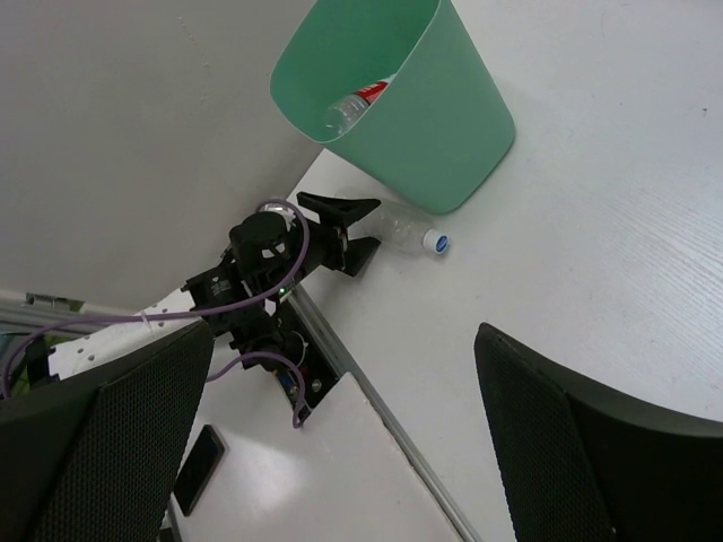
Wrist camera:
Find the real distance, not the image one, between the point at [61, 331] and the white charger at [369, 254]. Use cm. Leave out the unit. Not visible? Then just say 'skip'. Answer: skip
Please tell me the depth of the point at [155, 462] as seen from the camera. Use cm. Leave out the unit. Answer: 10.9
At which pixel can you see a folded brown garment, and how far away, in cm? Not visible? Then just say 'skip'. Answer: skip
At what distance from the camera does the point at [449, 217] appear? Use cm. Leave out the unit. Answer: 65.5
